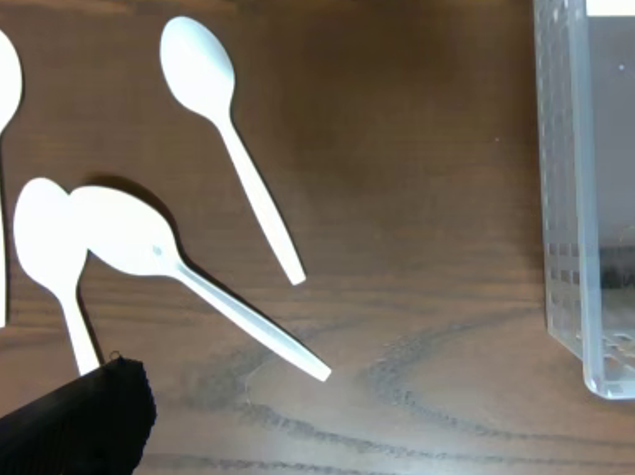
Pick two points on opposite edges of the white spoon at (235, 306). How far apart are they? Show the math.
Actual size ≈ 17.1 cm
Edge pixels: (71, 196), (328, 368)
Size in the image = √((328 − 71)² + (368 − 196)²) = 309 px
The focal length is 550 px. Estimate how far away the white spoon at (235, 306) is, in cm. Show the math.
Depth = focal length × actual size ÷ size in the image = 550 × 17.1 ÷ 309 = 30.4 cm
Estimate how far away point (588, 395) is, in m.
0.312
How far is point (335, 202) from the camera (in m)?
0.311
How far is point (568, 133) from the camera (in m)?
0.253
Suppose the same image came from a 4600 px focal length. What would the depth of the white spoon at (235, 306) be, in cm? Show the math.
Depth = focal length × actual size ÷ size in the image = 4600 × 17.1 ÷ 309 = 254.6 cm
